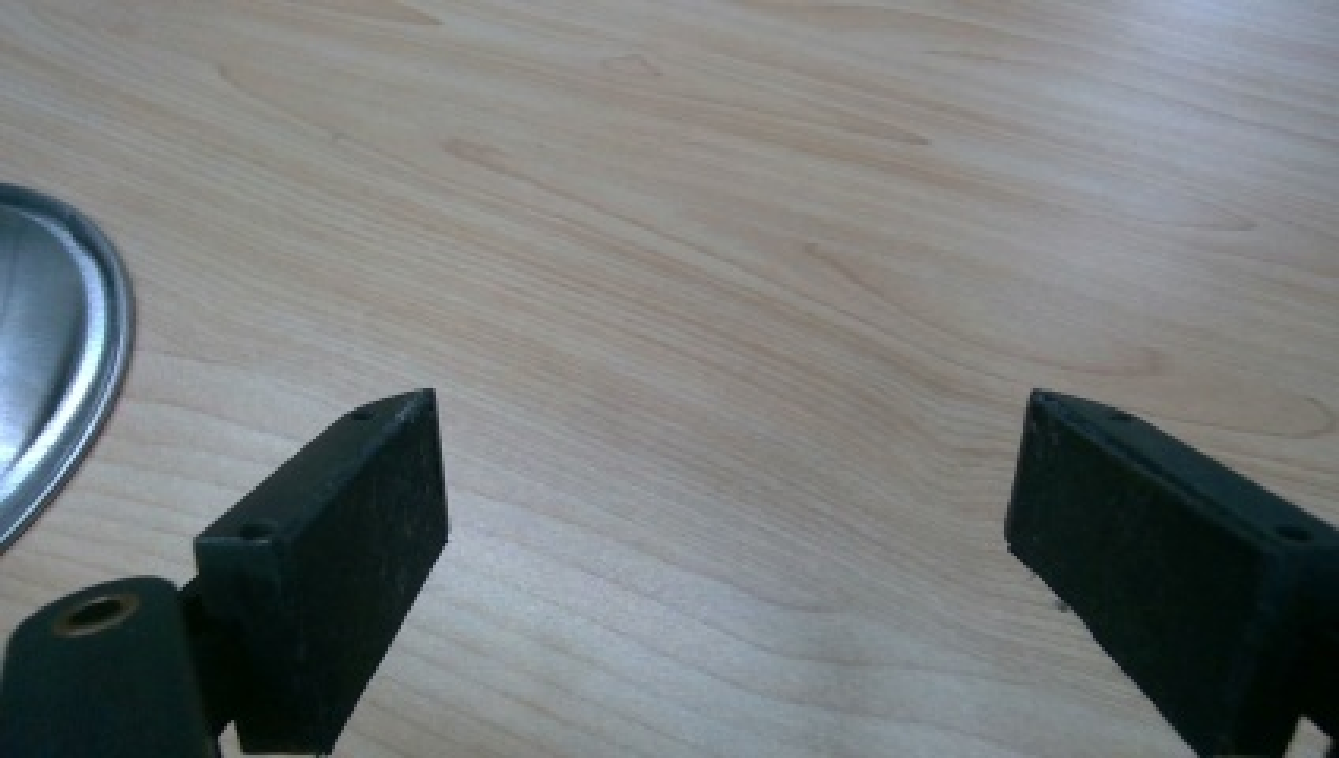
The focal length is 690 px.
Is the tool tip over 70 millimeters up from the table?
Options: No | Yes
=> No
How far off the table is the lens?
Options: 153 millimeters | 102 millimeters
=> 153 millimeters
